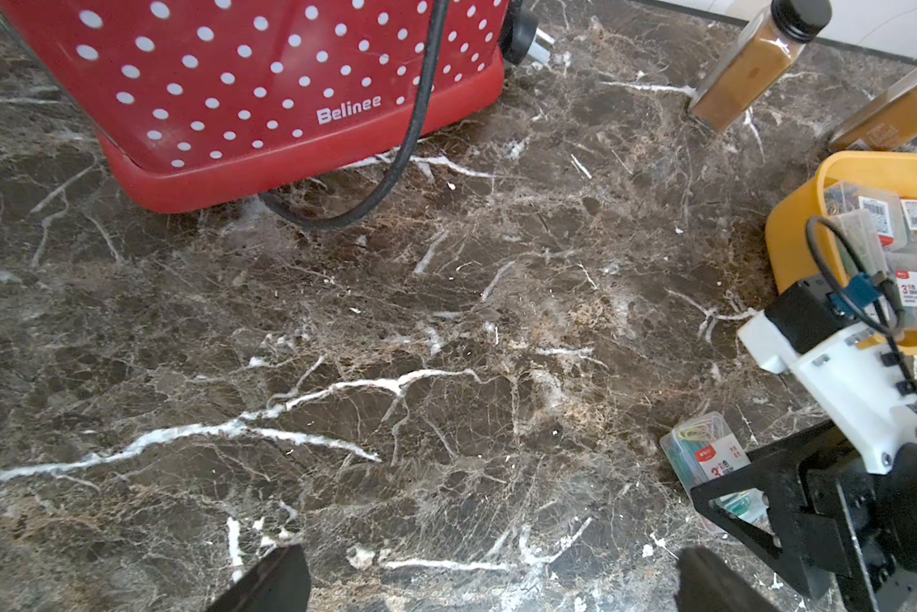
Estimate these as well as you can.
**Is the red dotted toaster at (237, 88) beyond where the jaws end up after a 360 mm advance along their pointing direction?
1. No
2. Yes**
1.

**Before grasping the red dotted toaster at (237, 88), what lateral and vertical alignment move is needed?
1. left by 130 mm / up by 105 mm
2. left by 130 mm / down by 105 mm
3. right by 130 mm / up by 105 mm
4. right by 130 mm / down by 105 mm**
1.

